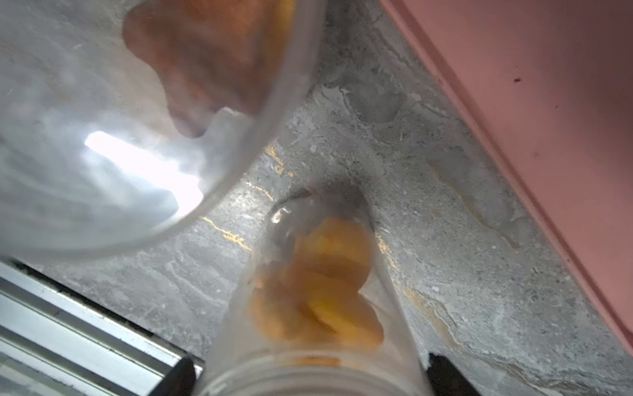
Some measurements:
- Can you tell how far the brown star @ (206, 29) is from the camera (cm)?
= 8
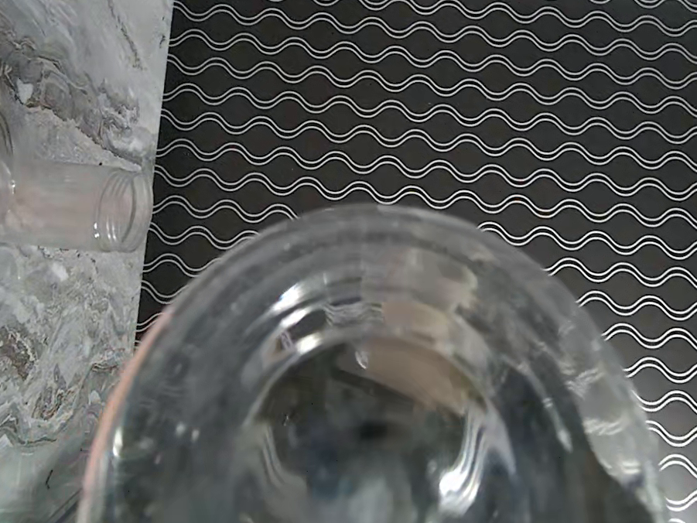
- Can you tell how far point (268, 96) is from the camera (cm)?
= 77
